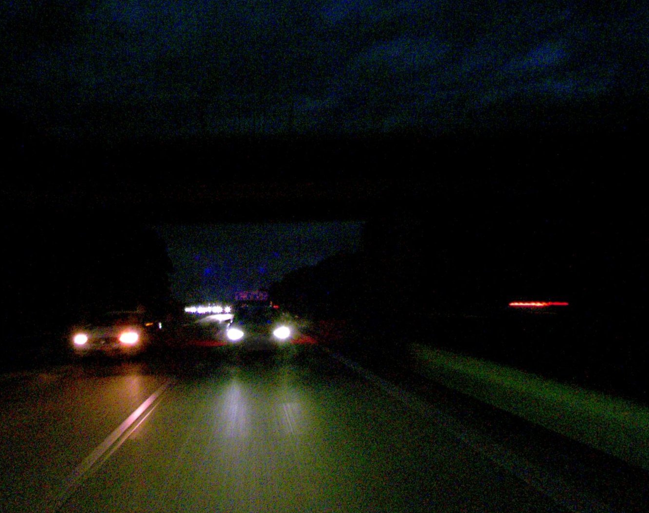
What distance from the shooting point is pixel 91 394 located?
768 centimetres

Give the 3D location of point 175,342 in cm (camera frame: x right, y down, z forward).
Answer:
(-652, 373, 1863)

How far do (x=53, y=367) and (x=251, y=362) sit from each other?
5727mm

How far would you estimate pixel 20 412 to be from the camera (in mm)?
6264

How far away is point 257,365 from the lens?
1086 centimetres

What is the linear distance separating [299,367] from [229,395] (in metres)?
2.98

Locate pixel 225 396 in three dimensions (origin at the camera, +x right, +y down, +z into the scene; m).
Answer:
(-1.72, 2.47, 7.51)

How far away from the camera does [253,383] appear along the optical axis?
8761 mm

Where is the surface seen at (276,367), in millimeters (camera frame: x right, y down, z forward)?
(-1172, 2736, 10805)

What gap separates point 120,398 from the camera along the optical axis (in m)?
7.30

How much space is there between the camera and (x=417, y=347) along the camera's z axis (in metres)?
9.49

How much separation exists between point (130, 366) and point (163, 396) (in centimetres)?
479

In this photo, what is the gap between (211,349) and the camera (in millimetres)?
15510

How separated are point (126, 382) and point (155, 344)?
18.2 ft

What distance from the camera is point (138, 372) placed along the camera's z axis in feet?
33.5

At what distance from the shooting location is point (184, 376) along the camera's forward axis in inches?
376

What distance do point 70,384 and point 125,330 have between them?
3808 millimetres

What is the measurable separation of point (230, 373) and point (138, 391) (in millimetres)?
2598
